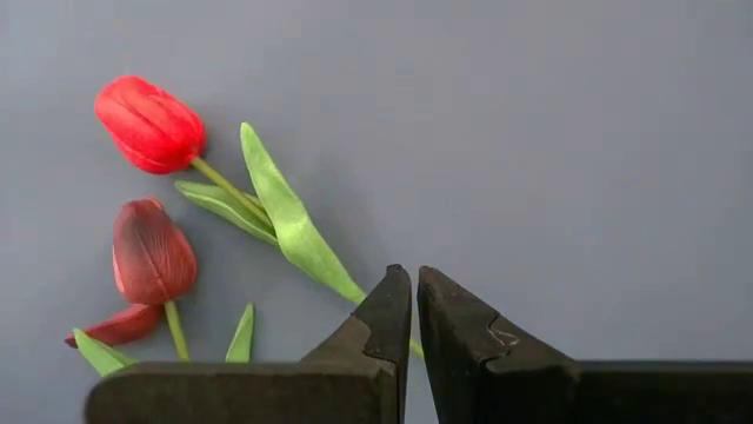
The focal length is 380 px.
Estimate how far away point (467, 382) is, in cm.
6.3
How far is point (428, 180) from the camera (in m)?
0.194
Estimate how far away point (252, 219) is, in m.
0.175
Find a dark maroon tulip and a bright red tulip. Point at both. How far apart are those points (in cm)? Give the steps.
Dark maroon tulip: pixel (151, 251), depth ≈ 16.1 cm
Bright red tulip: pixel (150, 124), depth ≈ 16.0 cm
Gap in the image plane ≈ 5.4 cm
Depth gap = 16.1 - 16.0 = 0.1 cm
Straight-line distance = √(gap in the image plane² + depth gap²) = √(5.4² + 0.1²) = 5.4 cm
